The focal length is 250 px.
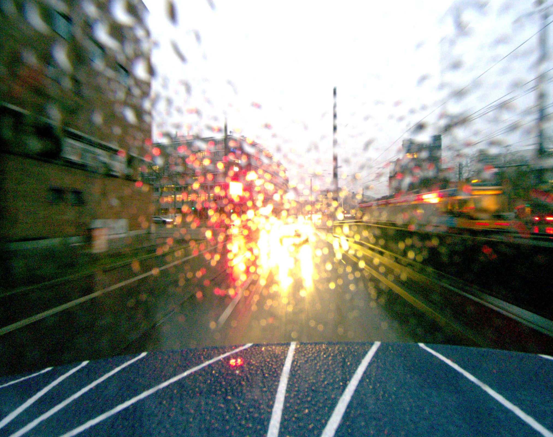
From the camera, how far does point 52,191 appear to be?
46.4 ft

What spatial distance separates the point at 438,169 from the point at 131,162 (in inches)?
2753

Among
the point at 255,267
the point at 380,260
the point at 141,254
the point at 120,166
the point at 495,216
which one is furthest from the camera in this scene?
the point at 120,166

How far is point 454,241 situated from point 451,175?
64.6m

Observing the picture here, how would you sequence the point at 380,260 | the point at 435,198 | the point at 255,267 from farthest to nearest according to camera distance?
the point at 435,198
the point at 255,267
the point at 380,260

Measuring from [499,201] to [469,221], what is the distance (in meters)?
2.66

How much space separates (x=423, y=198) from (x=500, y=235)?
6452mm

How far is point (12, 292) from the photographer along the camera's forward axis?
257 inches

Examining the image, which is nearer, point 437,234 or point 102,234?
point 102,234

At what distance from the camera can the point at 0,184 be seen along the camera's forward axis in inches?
463

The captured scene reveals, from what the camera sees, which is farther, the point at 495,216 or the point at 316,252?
the point at 495,216

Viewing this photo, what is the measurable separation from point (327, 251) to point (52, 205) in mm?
14529

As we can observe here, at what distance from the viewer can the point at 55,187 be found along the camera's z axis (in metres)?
14.2

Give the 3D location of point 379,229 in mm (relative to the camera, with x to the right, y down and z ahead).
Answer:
(3199, 336, 7389)

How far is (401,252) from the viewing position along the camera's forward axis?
226 inches

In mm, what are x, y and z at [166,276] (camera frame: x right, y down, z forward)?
(-3248, 1738, 7790)

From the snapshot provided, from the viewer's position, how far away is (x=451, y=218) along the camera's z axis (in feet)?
45.6

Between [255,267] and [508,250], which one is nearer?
[255,267]

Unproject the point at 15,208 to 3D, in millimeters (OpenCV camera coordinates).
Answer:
(-11771, -472, 12287)

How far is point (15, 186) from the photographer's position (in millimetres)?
12238

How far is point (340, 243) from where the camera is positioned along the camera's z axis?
12.6m

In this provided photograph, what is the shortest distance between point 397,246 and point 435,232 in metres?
12.6

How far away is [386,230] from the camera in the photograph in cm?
675
